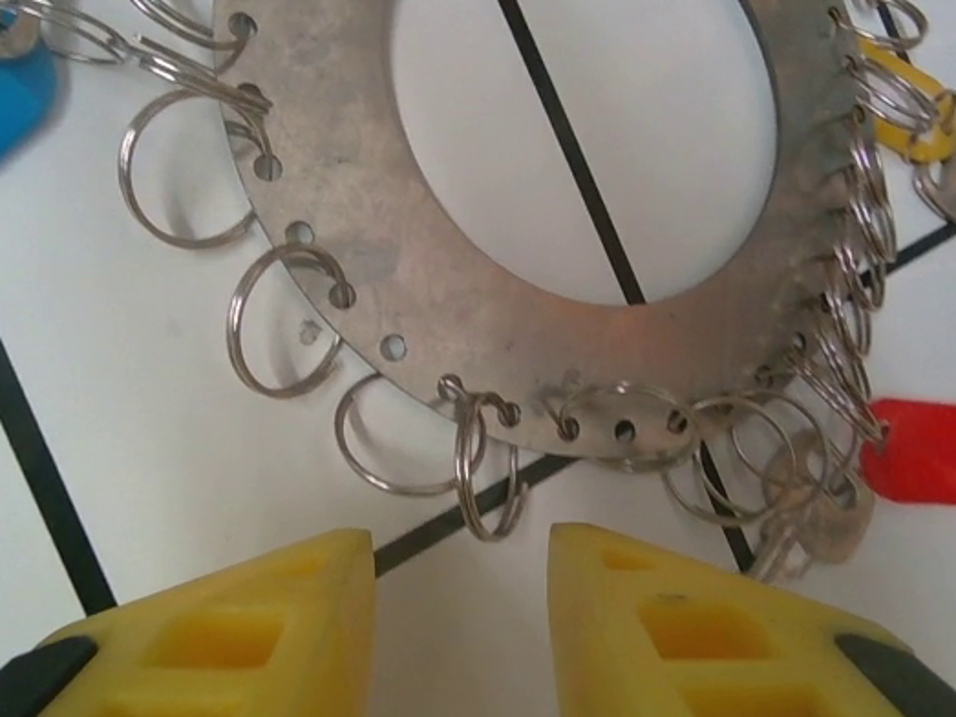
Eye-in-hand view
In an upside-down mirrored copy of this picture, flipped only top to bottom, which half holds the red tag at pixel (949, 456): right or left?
right

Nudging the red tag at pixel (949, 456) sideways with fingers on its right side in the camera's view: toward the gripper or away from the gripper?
toward the gripper

